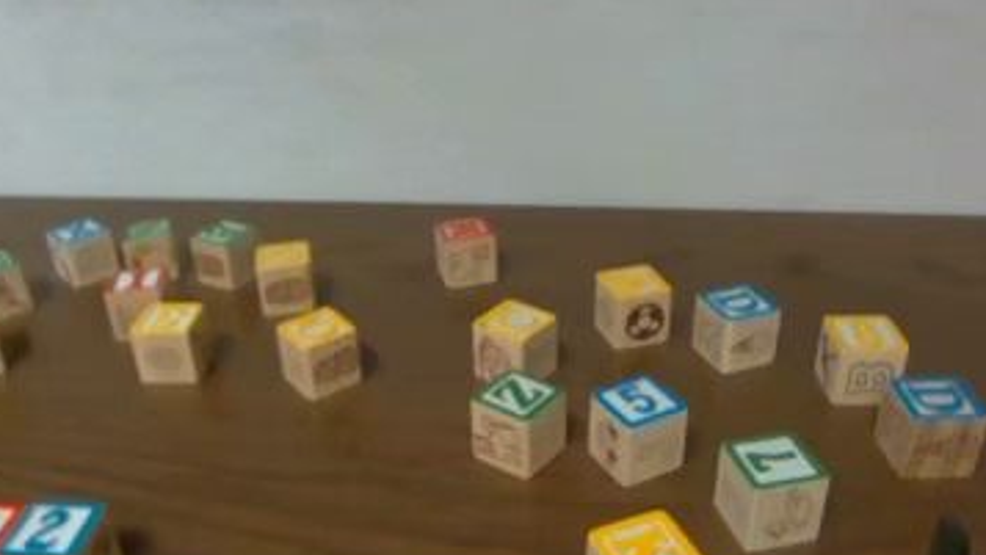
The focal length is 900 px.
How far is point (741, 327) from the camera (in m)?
0.427
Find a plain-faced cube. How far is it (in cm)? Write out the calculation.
Location: (929, 415)
Edges: (933, 376), (933, 476)
Apparent size = 476 − 376 = 100 px
Real size ≈ 4.1 cm
Distance from the camera = focal length × real size ÷ apparent size = 900 × 4.1 ÷ 100 = 36.9 cm
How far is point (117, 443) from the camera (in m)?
0.414
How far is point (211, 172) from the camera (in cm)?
65.6
